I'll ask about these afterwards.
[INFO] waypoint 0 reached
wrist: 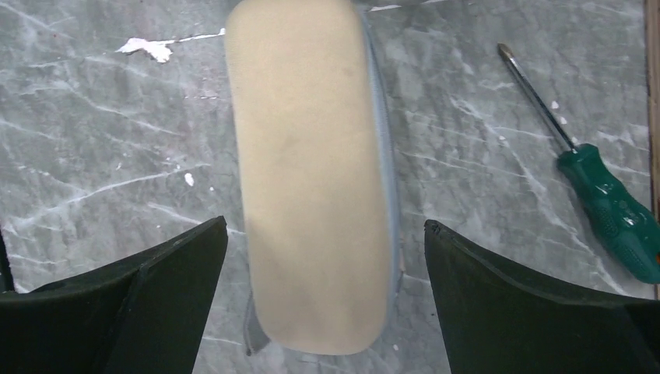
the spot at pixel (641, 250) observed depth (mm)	181
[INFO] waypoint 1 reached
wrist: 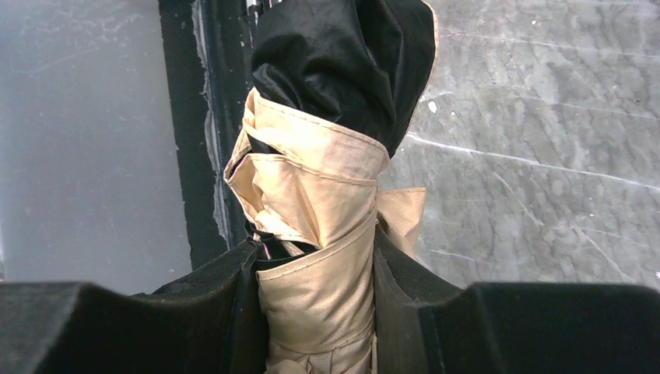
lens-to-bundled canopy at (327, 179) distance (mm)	87
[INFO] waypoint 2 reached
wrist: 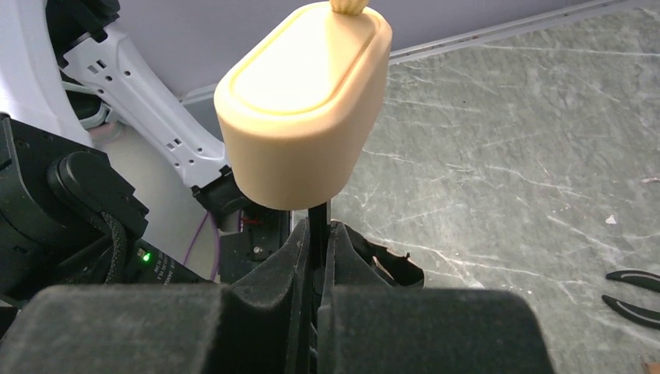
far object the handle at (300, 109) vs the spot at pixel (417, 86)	spot at pixel (417, 86)
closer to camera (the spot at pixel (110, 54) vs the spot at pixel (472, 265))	spot at pixel (110, 54)
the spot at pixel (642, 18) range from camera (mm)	501
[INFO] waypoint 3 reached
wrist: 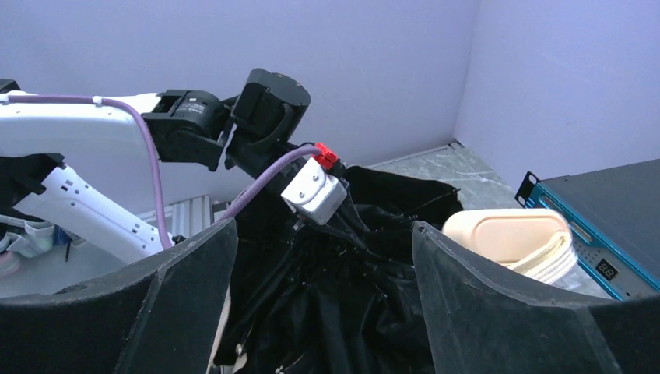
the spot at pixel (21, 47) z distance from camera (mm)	562
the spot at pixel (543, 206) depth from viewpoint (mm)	356
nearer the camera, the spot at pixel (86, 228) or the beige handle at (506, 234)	beige handle at (506, 234)
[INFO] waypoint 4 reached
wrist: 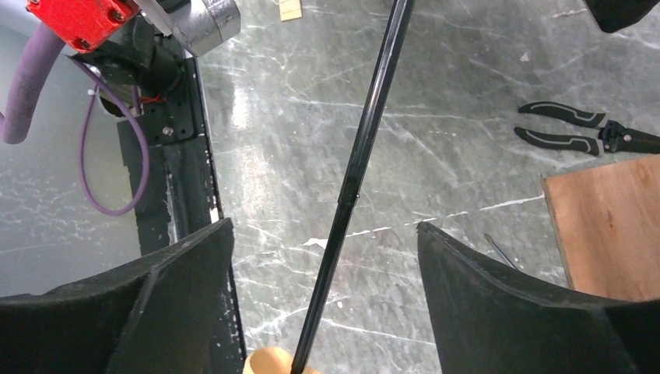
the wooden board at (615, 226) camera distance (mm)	396
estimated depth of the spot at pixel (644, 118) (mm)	414
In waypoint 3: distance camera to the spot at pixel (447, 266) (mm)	99
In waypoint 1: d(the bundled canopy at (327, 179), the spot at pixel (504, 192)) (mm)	186
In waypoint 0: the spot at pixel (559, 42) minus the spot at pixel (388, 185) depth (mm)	41
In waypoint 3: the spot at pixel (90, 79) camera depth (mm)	621
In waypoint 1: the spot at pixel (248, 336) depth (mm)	85
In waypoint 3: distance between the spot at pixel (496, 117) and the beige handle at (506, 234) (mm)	744
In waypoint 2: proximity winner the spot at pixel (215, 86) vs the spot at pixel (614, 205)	spot at pixel (614, 205)
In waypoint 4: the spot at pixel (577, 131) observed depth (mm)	421
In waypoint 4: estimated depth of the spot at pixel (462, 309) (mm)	92
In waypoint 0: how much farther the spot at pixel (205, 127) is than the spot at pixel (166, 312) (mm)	111
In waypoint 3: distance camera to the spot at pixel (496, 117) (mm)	815
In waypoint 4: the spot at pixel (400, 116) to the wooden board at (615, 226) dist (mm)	287
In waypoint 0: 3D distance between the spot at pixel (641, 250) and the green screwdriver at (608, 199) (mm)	32
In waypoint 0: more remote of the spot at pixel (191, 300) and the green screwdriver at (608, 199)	green screwdriver at (608, 199)
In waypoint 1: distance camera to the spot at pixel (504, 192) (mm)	231
